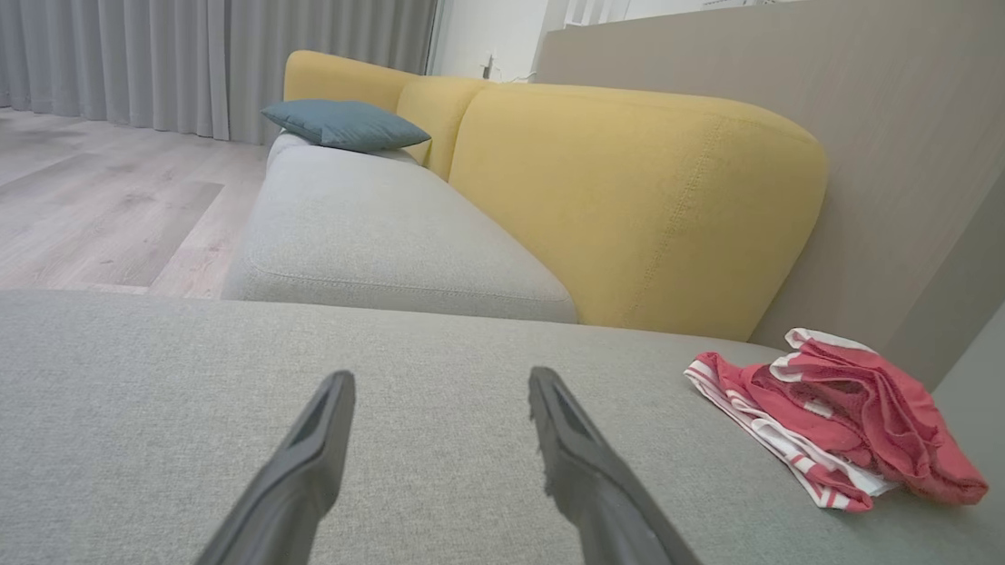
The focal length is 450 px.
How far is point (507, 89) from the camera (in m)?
1.32
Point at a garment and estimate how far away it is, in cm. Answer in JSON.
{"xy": [828, 405], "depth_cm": 37.1}
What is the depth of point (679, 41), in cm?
104.0
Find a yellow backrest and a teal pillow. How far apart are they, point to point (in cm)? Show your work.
Yellow backrest: at (655, 190), depth: about 67.2 cm
Teal pillow: at (340, 123), depth: about 158.3 cm
Gap across the image: about 88.3 cm
Depth gap = 158.3 - 67.2 = 91.1 cm
Straight-line distance = sqrt(gap across the image^2 + depth gap^2) = sqrt(88.3^2 + 91.1^2) = 126.9 cm
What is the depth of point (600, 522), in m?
0.07
